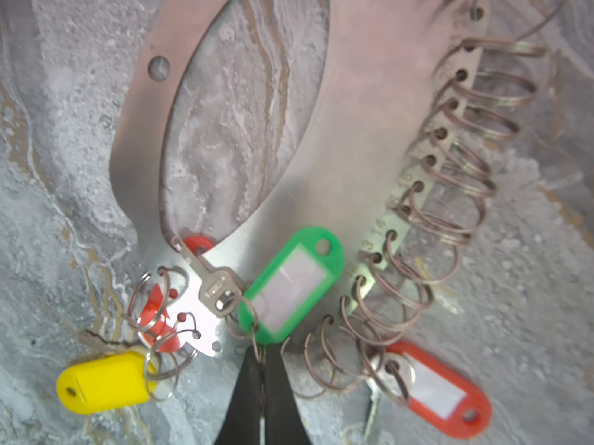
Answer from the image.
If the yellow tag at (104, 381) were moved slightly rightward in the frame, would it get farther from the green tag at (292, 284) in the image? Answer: No
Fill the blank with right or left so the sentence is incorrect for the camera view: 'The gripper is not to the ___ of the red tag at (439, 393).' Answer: Left
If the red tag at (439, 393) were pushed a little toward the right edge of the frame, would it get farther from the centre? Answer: Yes
